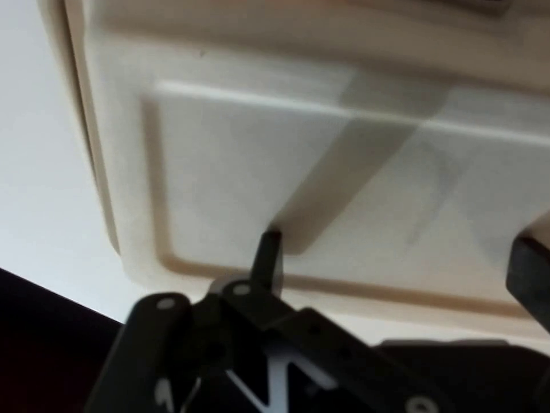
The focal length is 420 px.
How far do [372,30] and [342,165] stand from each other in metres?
0.042

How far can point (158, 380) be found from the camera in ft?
0.283

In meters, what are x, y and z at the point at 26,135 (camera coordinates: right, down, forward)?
(-0.130, -0.038, 0.235)

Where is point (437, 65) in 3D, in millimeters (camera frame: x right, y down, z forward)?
(46, -40, 116)

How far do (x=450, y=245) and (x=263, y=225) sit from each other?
71 mm

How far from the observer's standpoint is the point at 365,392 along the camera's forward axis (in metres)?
0.071

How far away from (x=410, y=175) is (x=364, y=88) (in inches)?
1.36

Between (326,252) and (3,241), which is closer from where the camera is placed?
(326,252)

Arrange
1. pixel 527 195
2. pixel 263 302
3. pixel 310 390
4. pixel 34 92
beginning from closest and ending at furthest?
pixel 310 390 → pixel 263 302 → pixel 527 195 → pixel 34 92

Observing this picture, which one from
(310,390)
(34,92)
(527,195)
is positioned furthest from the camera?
(34,92)

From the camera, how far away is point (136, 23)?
123 millimetres

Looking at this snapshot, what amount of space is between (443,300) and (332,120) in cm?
9.4

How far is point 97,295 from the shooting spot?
1.036 feet

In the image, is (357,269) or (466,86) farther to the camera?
(357,269)

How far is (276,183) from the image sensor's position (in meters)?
0.147

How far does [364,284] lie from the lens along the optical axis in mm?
173

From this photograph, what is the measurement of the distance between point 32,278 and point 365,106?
286mm

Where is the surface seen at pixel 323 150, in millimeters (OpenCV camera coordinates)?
(16, -18, 135)

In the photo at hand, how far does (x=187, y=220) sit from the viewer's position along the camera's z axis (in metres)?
0.164

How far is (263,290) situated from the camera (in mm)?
116

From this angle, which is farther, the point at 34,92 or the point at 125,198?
the point at 34,92

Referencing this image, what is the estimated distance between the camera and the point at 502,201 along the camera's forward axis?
5.40 inches
